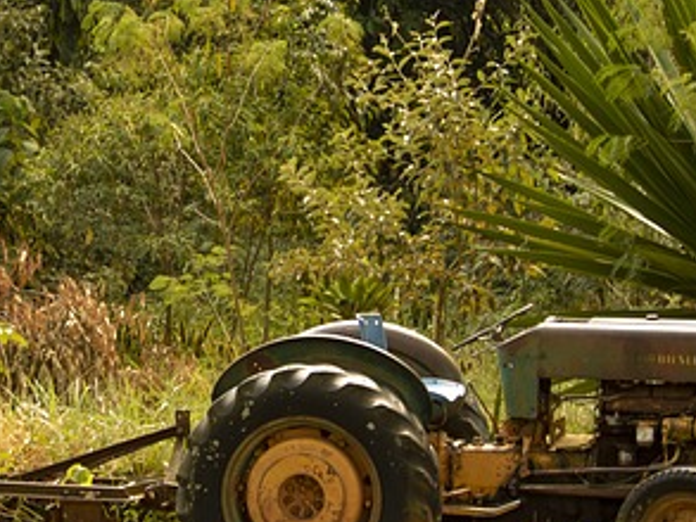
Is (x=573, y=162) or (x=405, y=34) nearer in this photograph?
(x=573, y=162)

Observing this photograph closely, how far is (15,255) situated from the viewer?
19.5 meters

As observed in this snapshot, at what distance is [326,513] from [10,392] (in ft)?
13.6

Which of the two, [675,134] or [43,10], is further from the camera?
[43,10]

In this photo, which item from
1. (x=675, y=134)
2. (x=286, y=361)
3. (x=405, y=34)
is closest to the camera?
(x=286, y=361)

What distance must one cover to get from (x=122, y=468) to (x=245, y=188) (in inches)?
280

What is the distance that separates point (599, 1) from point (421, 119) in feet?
7.21

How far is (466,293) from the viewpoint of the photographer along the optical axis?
1616 centimetres

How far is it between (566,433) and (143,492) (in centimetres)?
213

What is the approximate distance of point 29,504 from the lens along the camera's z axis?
1054cm

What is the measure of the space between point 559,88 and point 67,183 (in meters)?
6.29

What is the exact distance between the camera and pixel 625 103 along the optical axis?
13198mm

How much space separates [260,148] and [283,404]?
343 inches

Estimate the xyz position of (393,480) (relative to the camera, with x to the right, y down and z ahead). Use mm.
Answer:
(192, 939, 9487)

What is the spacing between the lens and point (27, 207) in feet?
65.3

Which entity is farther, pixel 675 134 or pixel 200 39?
pixel 200 39

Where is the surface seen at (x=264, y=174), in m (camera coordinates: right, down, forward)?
(-0.69, -0.72, 18.27)

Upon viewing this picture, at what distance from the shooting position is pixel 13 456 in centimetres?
1091

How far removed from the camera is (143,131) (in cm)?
1820

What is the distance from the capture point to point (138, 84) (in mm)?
18291

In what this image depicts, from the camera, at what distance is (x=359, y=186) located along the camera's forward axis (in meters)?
16.2

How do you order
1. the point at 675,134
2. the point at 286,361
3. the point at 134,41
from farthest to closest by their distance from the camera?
the point at 134,41 > the point at 675,134 > the point at 286,361

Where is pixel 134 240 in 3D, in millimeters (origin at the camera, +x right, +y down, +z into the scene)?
(-1836, -174, 18933)
